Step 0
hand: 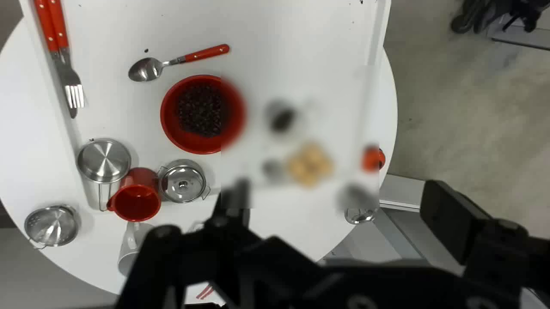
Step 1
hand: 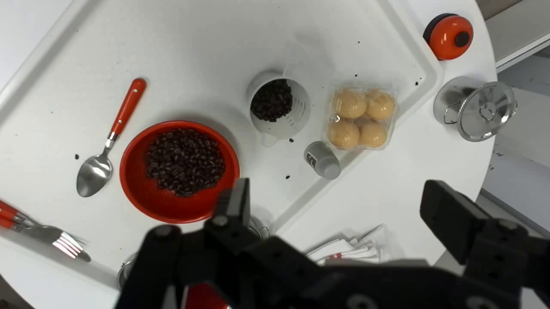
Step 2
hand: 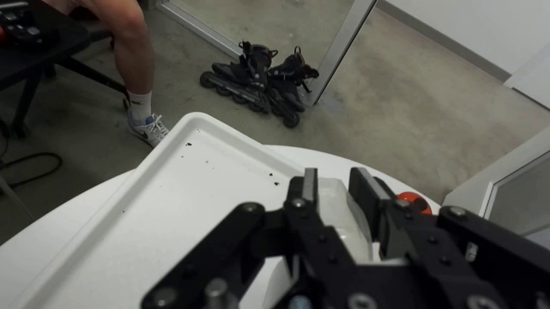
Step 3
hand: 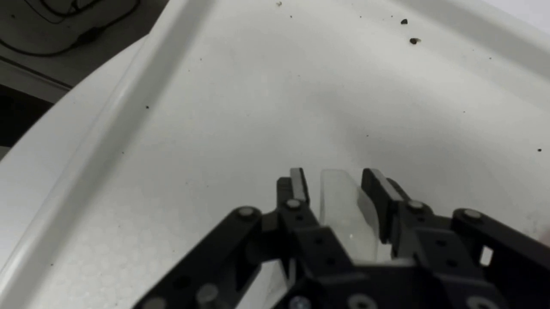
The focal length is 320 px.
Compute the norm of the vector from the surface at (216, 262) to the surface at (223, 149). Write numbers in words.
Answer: six inches
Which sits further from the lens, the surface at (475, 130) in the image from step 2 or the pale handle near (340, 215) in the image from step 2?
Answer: the surface at (475, 130) in the image from step 2
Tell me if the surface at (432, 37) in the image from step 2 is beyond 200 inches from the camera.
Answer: no
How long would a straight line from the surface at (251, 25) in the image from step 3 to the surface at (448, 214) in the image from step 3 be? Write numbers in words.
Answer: nine inches
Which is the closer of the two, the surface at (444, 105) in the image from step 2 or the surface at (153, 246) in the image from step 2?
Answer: the surface at (153, 246) in the image from step 2
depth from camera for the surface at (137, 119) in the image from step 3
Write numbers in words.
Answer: ten inches
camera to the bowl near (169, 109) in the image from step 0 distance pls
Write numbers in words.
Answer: twenty-five inches
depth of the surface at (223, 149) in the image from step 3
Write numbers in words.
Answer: ten inches
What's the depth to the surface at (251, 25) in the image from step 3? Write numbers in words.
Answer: ten inches
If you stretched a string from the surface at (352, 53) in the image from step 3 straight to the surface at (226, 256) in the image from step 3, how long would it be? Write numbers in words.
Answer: eight inches
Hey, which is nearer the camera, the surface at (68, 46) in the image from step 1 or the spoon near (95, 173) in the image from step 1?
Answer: the surface at (68, 46) in the image from step 1
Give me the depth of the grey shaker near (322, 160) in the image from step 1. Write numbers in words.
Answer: twenty inches
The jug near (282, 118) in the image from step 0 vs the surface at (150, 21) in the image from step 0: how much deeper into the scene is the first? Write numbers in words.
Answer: six inches
